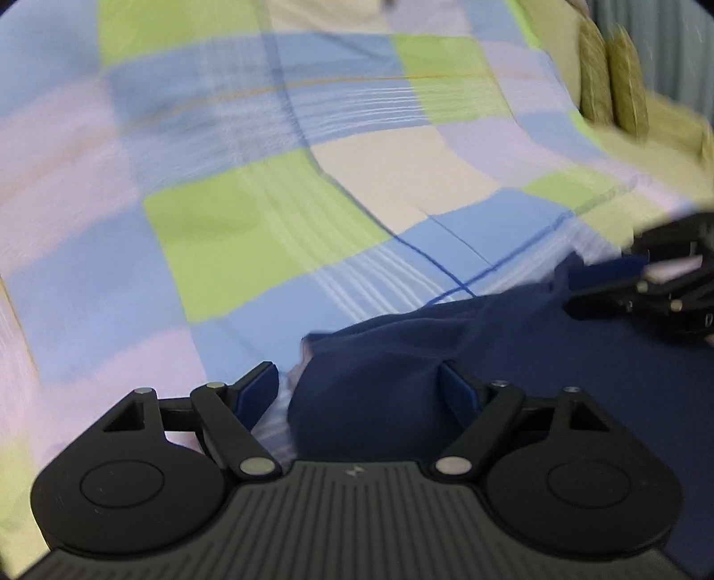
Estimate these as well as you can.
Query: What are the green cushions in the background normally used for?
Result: They are normally used to make a seat more comfortable to sit or lean on.
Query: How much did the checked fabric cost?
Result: I can't tell from the photo what the checked fabric cost.
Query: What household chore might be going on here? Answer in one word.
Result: Laundry
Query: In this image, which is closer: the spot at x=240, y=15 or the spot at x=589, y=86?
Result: the spot at x=240, y=15
